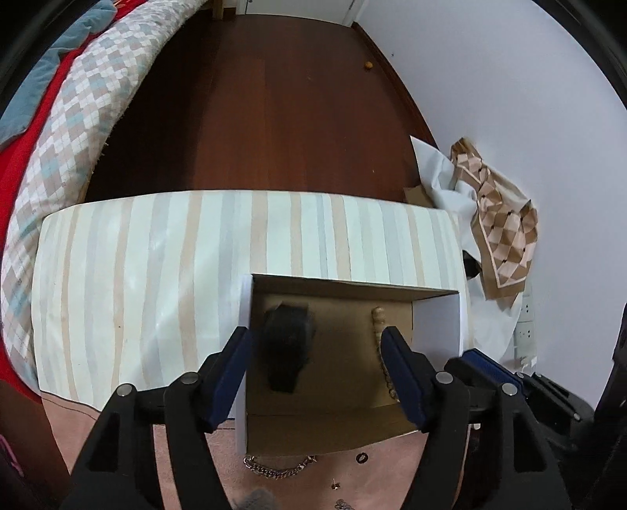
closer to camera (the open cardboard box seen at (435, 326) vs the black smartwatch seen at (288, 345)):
The black smartwatch.
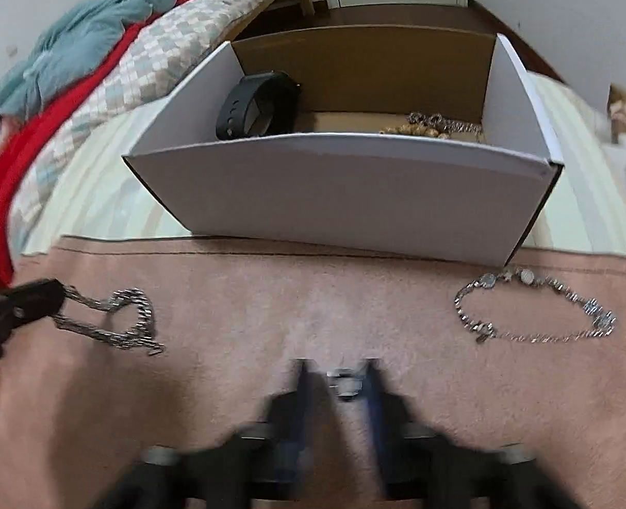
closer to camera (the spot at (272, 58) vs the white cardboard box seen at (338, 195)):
The white cardboard box seen at (338, 195).
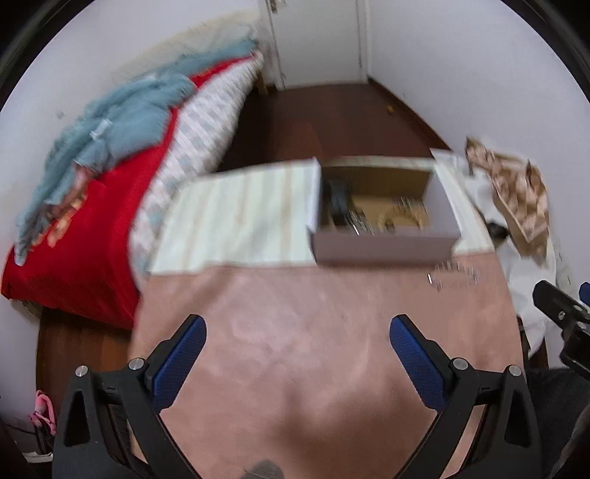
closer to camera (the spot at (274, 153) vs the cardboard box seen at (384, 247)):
The cardboard box seen at (384, 247).
